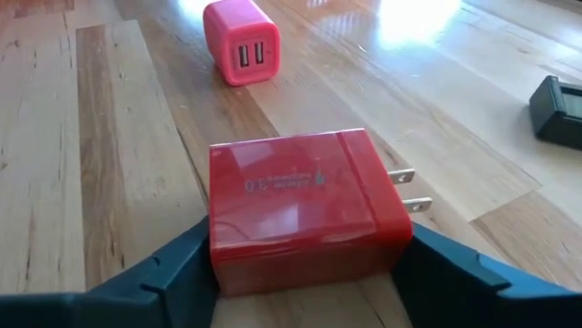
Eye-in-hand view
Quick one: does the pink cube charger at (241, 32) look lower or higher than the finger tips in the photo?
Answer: higher
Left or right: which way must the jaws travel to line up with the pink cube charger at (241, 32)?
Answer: left
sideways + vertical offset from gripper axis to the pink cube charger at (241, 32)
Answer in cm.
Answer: 3.1 left, 6.7 up
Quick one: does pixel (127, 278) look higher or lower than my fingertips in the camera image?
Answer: lower
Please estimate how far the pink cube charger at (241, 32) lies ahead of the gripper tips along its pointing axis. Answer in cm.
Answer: 7.6
